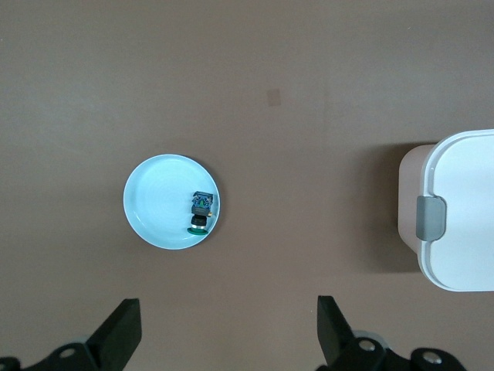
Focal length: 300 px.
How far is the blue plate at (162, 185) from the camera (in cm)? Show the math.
Real span ≈ 18.2 cm
Opposite edges: (171, 154), (171, 249)
Apparent span = 249 - 154 = 95 px
Depth = focal length × real span / apparent span = 300 × 18.2 / 95 = 57.5 cm
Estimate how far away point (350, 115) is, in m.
0.548
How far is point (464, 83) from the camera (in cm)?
53.4
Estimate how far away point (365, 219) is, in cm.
57.8
